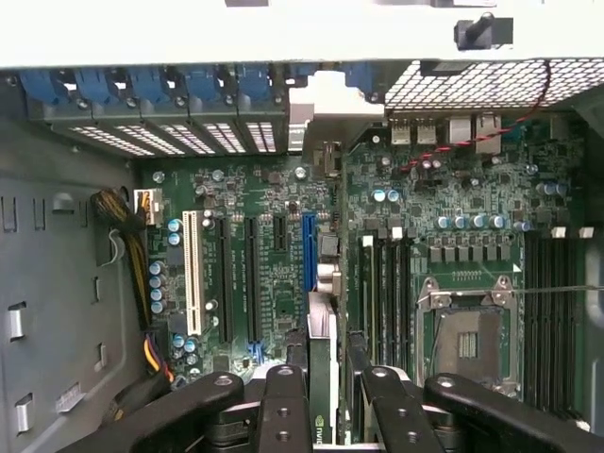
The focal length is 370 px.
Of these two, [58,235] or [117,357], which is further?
[117,357]

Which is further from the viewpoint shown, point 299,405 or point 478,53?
point 478,53

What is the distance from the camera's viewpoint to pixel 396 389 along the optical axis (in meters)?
0.097

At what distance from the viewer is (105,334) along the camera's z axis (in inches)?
8.54

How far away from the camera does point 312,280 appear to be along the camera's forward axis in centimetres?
25.9

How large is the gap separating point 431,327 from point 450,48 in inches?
8.13

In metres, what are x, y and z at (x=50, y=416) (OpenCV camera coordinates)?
(-0.113, 0.084, 0.165)

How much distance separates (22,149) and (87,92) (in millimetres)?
39

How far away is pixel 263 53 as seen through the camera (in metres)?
0.115

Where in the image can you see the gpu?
[322,378]

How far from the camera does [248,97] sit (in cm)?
15.5

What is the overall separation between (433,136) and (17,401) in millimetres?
263

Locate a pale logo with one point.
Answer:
[319,431]

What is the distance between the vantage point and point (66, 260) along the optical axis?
181 millimetres

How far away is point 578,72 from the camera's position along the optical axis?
16.5 centimetres

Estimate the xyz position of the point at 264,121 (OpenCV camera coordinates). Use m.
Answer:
(-0.017, -0.050, 0.168)

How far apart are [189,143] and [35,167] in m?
0.079

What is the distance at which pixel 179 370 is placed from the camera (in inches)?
10.48

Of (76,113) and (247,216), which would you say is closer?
(76,113)
